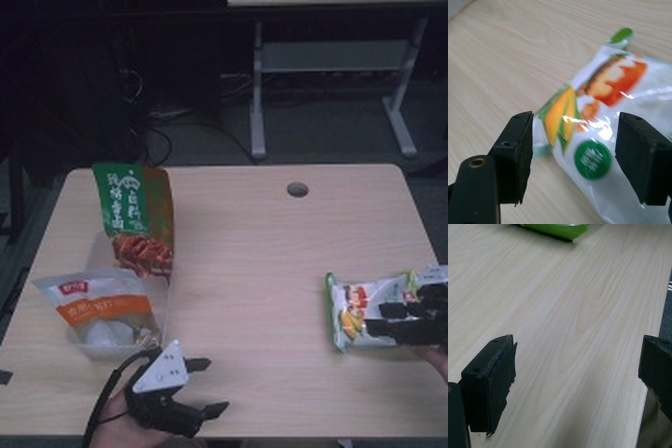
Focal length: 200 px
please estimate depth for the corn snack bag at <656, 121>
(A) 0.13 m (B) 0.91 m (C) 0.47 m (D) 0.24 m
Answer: (A)
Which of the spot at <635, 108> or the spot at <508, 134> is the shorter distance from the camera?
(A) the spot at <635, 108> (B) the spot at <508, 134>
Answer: (B)
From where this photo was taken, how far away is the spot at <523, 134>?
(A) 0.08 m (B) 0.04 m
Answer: (A)
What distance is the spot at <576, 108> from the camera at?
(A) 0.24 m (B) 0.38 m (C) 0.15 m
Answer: (C)
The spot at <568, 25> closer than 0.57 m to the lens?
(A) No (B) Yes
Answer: (B)
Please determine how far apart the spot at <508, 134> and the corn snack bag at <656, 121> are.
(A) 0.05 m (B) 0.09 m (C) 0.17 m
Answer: (B)
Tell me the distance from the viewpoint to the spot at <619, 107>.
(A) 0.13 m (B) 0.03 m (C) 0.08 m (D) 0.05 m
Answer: (A)
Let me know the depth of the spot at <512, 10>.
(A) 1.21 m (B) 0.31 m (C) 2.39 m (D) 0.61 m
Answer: (B)
